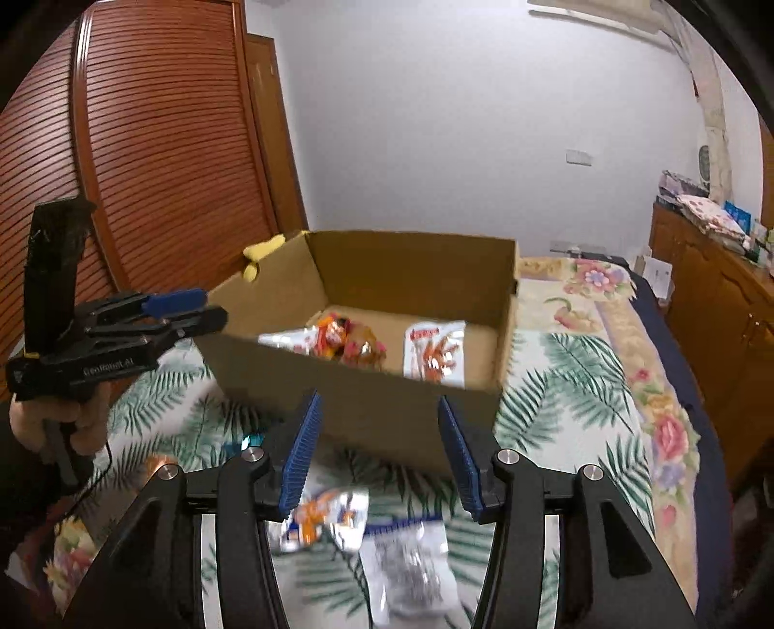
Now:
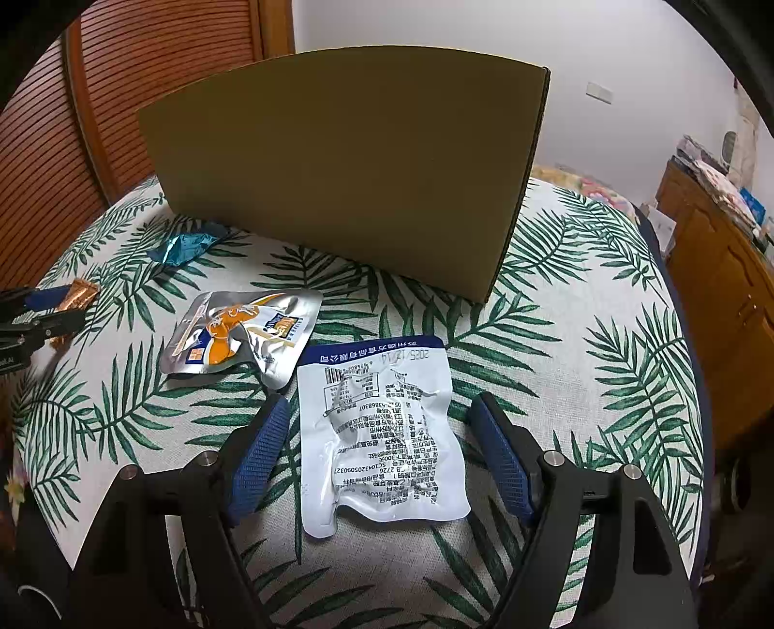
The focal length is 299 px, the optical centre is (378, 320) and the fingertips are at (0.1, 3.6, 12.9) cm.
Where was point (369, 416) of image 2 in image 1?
[404, 568]
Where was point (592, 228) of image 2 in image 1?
[570, 376]
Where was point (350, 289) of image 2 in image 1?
[386, 483]
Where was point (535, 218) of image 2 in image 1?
[520, 386]
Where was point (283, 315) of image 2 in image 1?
[345, 509]
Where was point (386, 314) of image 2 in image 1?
[411, 502]
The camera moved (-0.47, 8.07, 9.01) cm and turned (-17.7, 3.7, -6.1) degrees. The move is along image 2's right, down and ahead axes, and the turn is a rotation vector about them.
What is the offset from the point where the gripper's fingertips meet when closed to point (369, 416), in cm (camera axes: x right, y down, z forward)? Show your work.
Match in image 1: (404, 568)
Lens distortion: too large to triangulate
Estimated depth ≈ 10.7 cm
Right of the camera ≈ -0.4 cm
Down from the camera ≈ 3.6 cm
From the fingertips = (right, down, depth) − fingertips = (-0.4, 3.6, 10.7) − (0.1, 3.6, 12.9) = (-0.5, 0.0, -2.2) cm
Between the fingers? yes
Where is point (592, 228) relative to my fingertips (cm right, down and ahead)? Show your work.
Match in image 1: (570, 376)
Lens distortion: too large to triangulate
Estimated depth ≈ 22.0 cm
Right of the camera ≈ 20.3 cm
Down from the camera ≈ -8.8 cm
From the fingertips = (right, down, depth) − fingertips = (20.3, -8.8, 22.0) − (0.1, 3.6, 12.9) = (20.2, -12.4, 9.1) cm
Between the fingers? no
